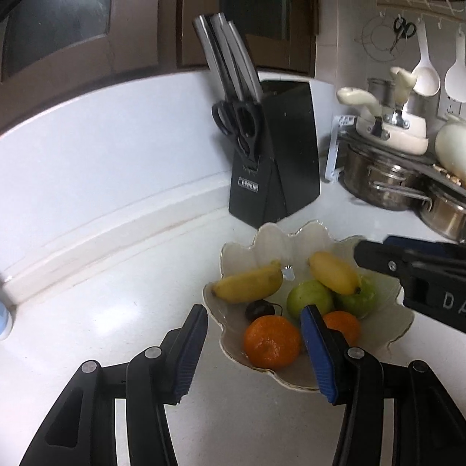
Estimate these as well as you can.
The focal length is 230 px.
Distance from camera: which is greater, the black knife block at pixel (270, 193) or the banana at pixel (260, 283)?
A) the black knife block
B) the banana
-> A
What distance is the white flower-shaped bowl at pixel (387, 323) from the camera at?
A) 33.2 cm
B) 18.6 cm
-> B
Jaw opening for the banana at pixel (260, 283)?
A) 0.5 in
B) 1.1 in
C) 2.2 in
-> B
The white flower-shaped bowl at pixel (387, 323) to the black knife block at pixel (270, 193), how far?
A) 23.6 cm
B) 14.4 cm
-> A
